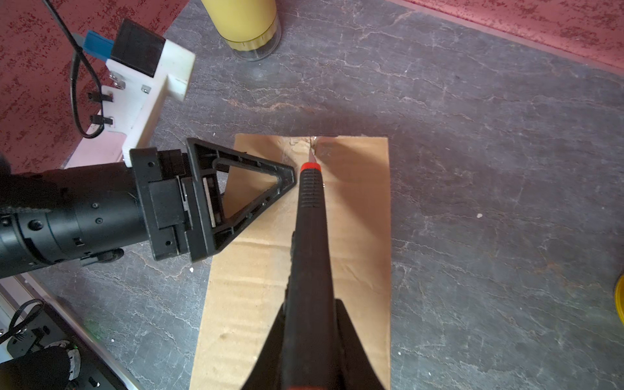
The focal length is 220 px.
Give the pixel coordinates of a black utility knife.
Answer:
(311, 220)

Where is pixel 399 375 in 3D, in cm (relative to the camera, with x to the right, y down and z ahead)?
(11.2, 21.5, 26.9)

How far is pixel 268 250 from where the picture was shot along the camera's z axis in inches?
6.40

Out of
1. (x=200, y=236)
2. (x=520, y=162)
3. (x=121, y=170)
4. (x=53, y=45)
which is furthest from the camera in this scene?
(x=53, y=45)

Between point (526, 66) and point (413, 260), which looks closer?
point (413, 260)

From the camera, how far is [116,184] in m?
0.142

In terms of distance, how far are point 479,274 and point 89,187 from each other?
1.319 ft

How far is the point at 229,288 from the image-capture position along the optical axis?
0.159 m

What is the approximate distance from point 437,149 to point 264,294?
31.2 cm

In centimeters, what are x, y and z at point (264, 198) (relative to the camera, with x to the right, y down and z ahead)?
(-3.1, 0.6, 15.8)

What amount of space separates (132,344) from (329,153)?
38.7 centimetres

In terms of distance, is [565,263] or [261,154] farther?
[565,263]

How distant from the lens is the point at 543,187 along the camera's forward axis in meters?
0.300

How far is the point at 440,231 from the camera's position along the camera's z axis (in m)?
0.303

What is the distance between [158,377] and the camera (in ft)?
0.992

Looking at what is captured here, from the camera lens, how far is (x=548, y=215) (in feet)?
0.955

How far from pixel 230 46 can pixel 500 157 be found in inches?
18.42

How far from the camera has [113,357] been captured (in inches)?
12.44
